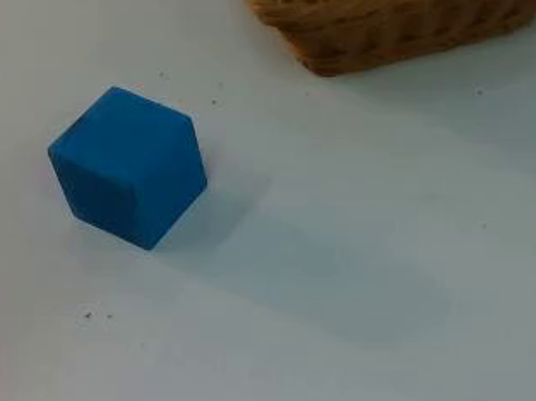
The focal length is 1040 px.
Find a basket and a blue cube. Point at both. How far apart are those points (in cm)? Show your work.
Basket: pixel (346, 16), depth ≈ 51.9 cm
Blue cube: pixel (129, 165), depth ≈ 47.6 cm
Difference in the image plane ≈ 12.4 cm
Depth difference = 51.9 − 47.6 = 4.3 cm
Distance = √(difference in the image plane² + depth difference²) = √(12.4² + 4.3²) = 13.1 cm
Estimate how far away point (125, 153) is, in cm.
48.1
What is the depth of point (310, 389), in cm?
44.9
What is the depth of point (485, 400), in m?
0.440
